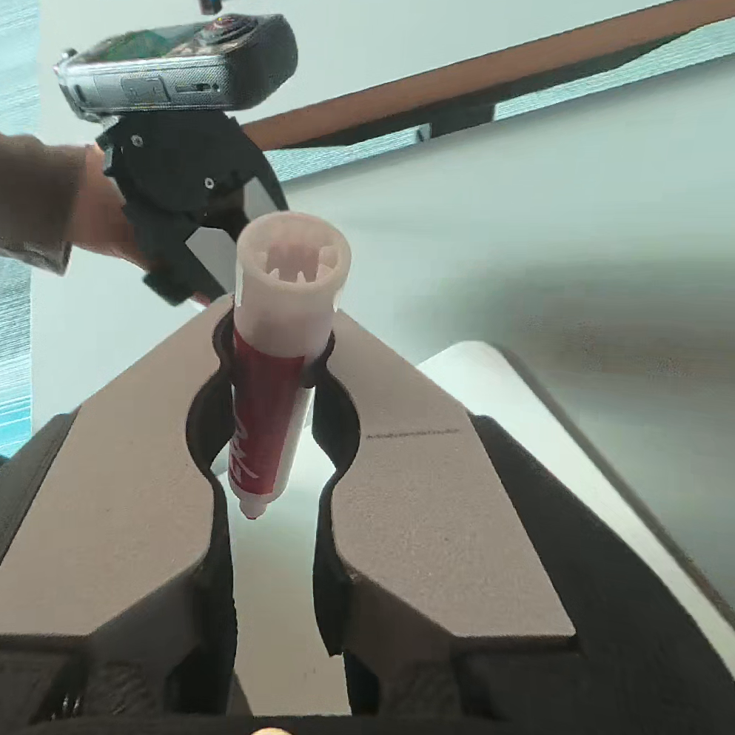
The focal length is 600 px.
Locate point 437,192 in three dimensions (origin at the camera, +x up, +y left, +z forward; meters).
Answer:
(0.134, -0.046, 0.463)

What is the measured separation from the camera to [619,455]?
1.220 ft

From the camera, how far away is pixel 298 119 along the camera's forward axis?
461 millimetres

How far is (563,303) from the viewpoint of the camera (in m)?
0.417

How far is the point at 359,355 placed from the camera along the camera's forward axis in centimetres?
11.1

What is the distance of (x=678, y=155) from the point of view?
18.42 inches

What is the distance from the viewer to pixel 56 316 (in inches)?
16.79

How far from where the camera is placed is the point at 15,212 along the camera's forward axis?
287 mm

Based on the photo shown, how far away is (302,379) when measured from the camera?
11.8cm

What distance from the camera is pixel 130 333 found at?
41.8cm
